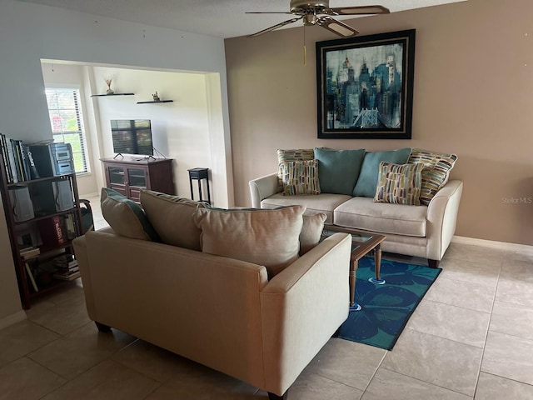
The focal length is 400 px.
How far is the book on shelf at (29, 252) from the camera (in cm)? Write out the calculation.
Edge pixels: (20, 255), (39, 250)
True span ≈ 15.8 cm
Span in the image = √((39 − 20)² + (255 − 250)²) = 20 px
Distance = focal length × true span / span in the image = 400 × 15.8 / 20 = 316.0 cm
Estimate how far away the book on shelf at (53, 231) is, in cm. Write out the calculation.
Edge pixels: (47, 217), (56, 247)
True span ≈ 25.8 cm
Span in the image = √((56 − 47)² + (247 − 217)²) = 31 px
Distance = focal length × true span / span in the image = 400 × 25.8 / 31 = 332.9 cm
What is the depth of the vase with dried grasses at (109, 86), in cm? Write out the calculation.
Edge pixels: (108, 78), (110, 94)
True span ≈ 26.7 cm
Span in the image = √((110 − 108)² + (94 − 78)²) = 16 px
Distance = focal length × true span / span in the image = 400 × 26.7 / 16 = 667.5 cm
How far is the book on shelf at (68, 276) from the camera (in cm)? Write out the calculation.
Edge pixels: (53, 277), (80, 274)
True span ≈ 22.0 cm
Span in the image = √((80 − 53)² + (277 − 274)²) = 27 px
Distance = focal length × true span / span in the image = 400 × 22.0 / 27 = 325.9 cm
